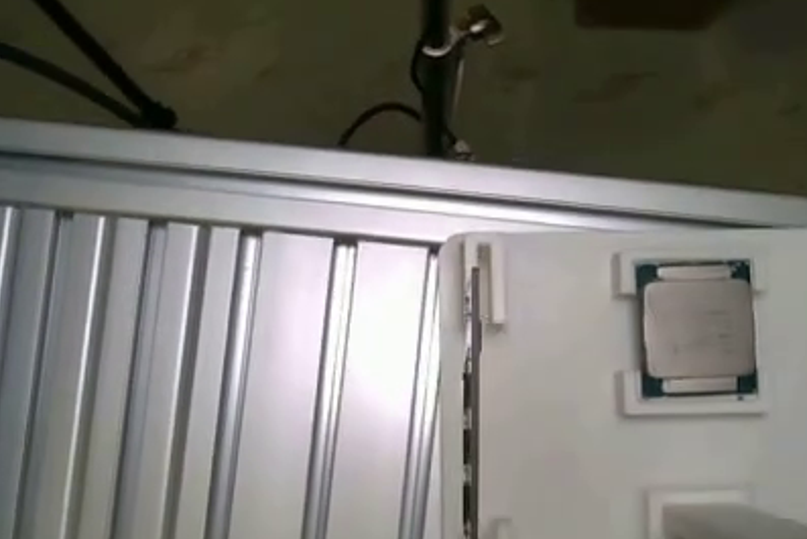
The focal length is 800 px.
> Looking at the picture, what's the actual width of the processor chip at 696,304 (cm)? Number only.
4.3
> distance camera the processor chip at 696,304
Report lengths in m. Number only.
0.310
